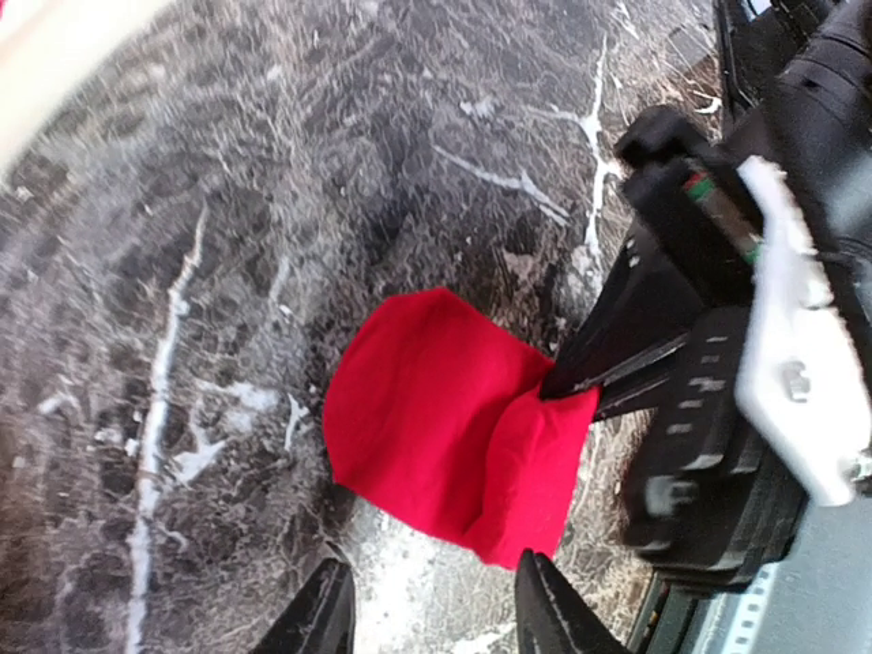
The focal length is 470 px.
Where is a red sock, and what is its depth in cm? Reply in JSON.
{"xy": [440, 429], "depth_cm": 15.6}
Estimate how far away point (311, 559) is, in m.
0.14
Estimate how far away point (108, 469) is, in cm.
12.3
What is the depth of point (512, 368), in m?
0.17
